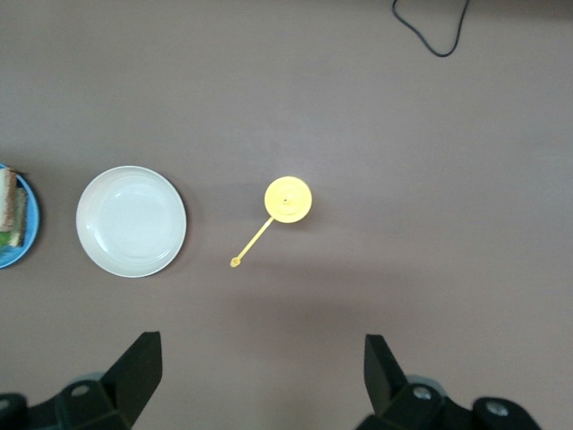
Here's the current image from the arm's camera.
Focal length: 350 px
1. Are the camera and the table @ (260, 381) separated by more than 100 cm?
no
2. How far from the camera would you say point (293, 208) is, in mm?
I'd say 454 mm.
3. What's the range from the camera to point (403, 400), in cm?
Close to 10.2 cm.
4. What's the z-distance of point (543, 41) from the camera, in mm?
Point (543, 41) sits about 589 mm away.
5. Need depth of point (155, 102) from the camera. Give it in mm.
Estimated at 621 mm.
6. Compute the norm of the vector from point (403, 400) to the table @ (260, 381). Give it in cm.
It's about 60.6 cm.
